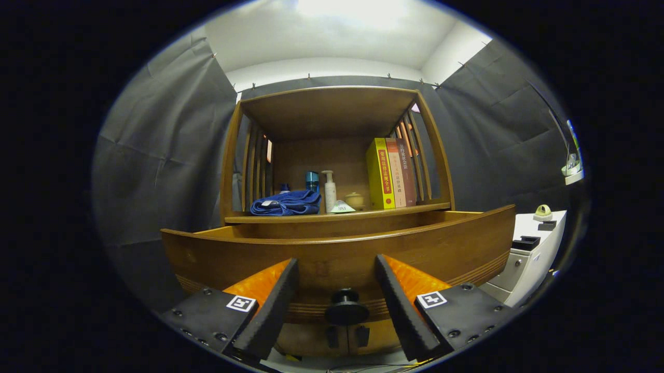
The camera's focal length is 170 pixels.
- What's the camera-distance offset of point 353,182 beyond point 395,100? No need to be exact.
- Close to 23 cm.
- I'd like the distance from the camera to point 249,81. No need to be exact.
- Somewhere near 126 cm.
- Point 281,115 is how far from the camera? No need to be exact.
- It's 52 cm away.
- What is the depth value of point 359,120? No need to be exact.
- I'd say 60 cm.
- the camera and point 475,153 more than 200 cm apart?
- no
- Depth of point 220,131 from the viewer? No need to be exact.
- It's 95 cm away.
